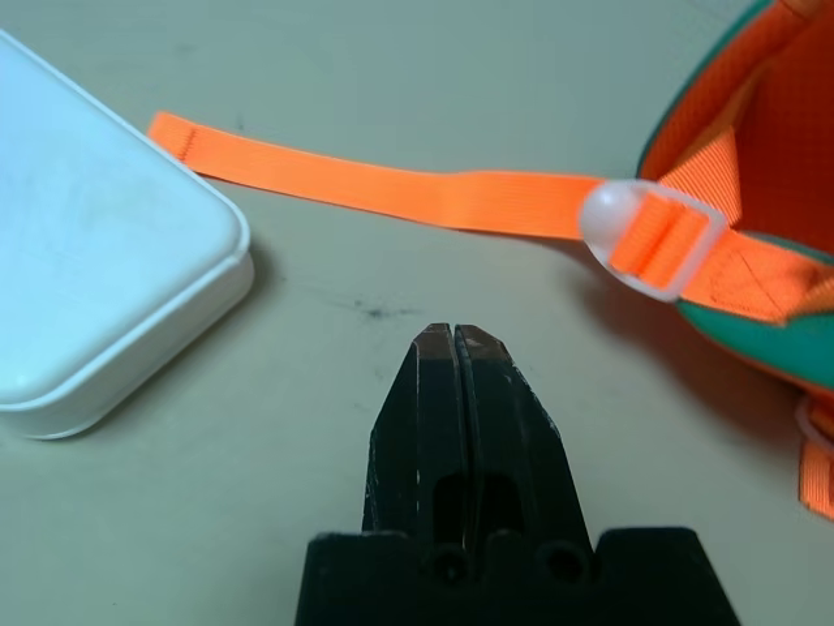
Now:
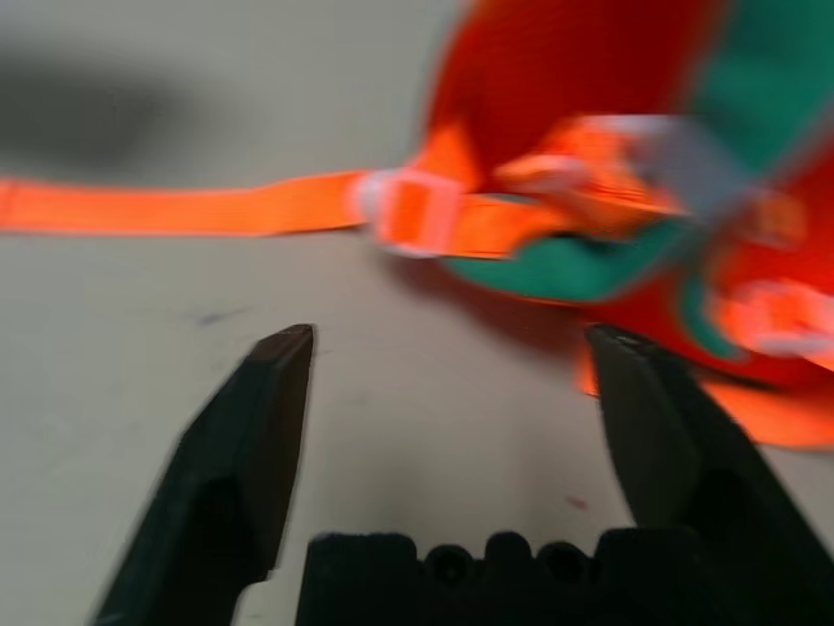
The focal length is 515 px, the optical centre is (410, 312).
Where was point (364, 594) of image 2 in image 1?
on the gripper
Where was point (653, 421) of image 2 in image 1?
on the gripper
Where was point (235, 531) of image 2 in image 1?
on the gripper
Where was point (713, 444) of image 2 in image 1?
on the gripper
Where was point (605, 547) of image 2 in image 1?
on the gripper
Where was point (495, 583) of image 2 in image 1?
on the gripper
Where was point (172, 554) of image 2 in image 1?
on the gripper
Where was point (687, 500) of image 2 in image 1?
on the gripper
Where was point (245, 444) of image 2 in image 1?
on the gripper
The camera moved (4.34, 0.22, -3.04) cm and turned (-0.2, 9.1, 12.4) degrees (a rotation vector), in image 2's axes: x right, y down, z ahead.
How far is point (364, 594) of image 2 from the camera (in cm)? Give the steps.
Same point in image 1: it moves with the camera, so can't triangulate
Depth by eye ≈ 6.0 cm
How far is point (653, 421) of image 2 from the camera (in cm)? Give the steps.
Same point in image 1: it moves with the camera, so can't triangulate
Depth by eye ≈ 9.4 cm
